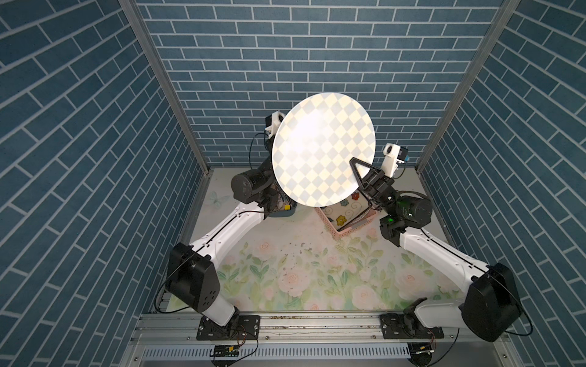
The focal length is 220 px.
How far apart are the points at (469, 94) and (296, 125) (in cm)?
86.4
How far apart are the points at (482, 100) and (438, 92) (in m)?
0.17
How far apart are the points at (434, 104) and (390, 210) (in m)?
0.69
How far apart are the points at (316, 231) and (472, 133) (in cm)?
74.1
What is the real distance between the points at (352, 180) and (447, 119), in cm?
75.4
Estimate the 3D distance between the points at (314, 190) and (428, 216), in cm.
27.2
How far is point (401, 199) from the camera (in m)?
0.56
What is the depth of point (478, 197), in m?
0.85
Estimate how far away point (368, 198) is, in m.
0.98
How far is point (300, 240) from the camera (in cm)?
95.9
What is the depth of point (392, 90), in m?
0.94
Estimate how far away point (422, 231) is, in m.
0.56
